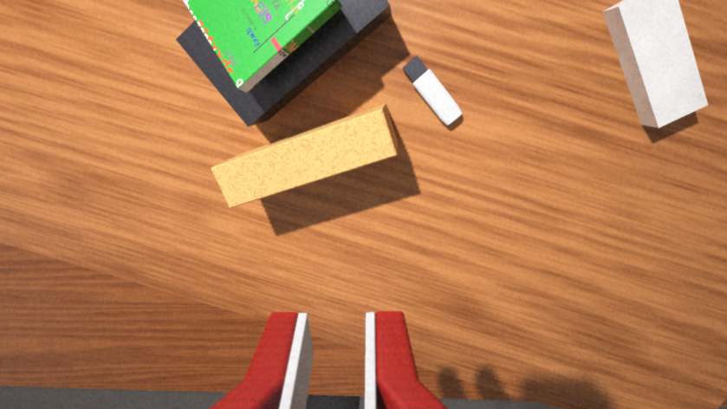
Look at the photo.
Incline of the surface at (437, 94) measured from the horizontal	1 degree
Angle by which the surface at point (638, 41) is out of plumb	90 degrees
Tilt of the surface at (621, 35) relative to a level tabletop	90 degrees
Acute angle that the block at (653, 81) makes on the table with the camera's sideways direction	60 degrees
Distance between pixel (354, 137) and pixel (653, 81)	18 centimetres
